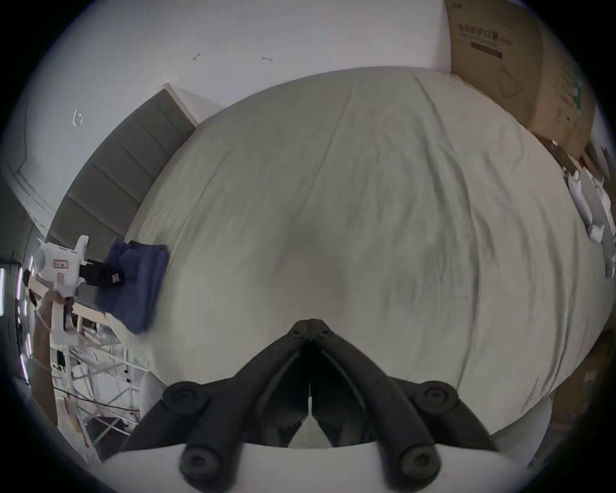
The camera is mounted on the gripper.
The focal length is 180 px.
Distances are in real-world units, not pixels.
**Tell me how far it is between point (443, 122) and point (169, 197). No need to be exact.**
That's roughly 71 cm.

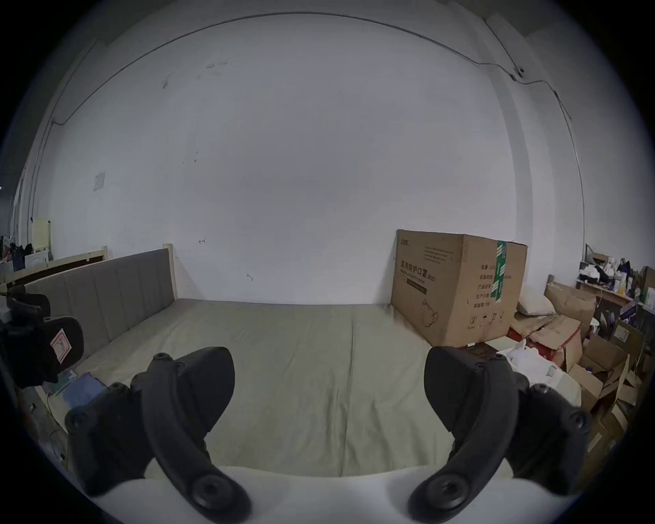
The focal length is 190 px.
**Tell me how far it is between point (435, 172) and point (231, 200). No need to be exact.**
That's roughly 137 cm.

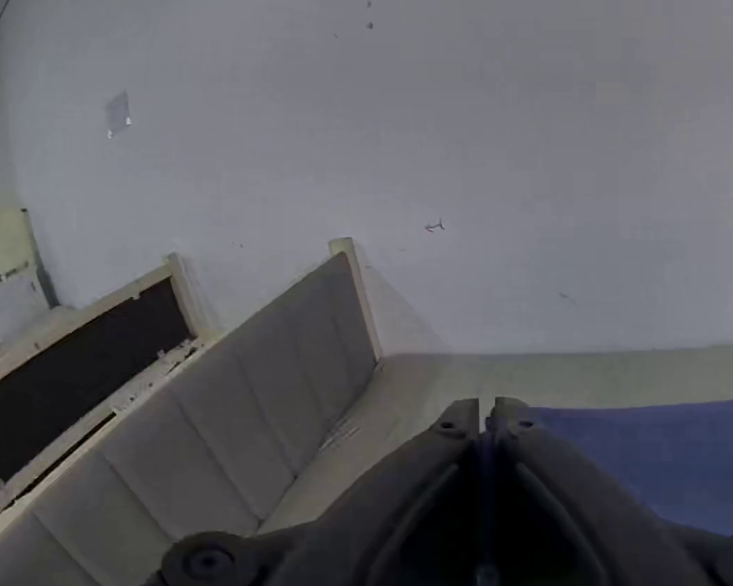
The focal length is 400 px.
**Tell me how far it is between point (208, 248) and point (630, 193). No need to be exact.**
That's roughly 138 cm.

